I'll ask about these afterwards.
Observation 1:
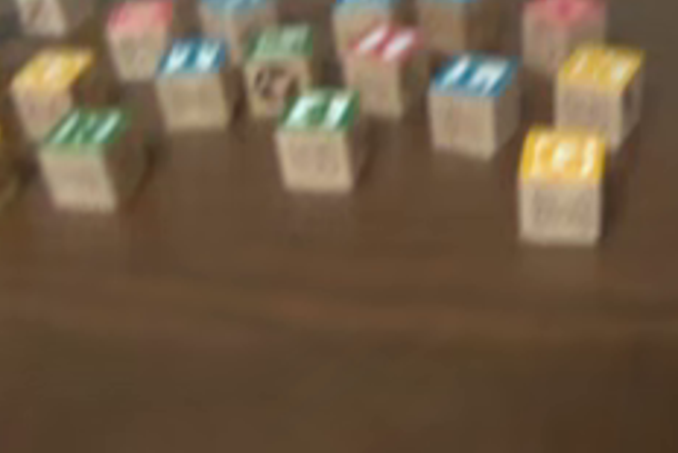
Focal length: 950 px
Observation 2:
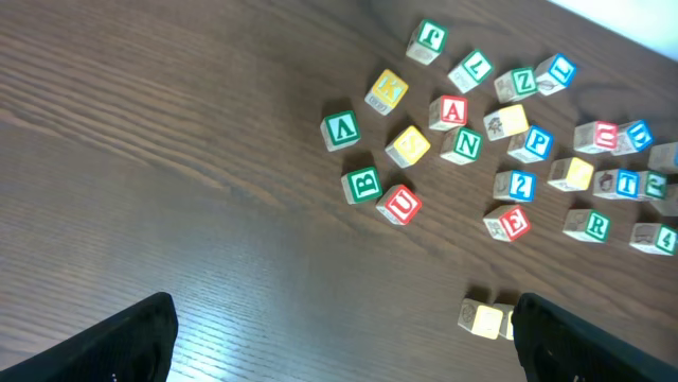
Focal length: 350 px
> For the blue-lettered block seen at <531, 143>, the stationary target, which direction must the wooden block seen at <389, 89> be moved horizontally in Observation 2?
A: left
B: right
B: right
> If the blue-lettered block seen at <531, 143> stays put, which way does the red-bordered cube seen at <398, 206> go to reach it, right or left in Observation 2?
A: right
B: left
A: right
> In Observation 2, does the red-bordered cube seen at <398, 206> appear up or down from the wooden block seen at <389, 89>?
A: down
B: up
A: down
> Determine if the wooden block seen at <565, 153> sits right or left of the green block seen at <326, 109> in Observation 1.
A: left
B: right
B: right
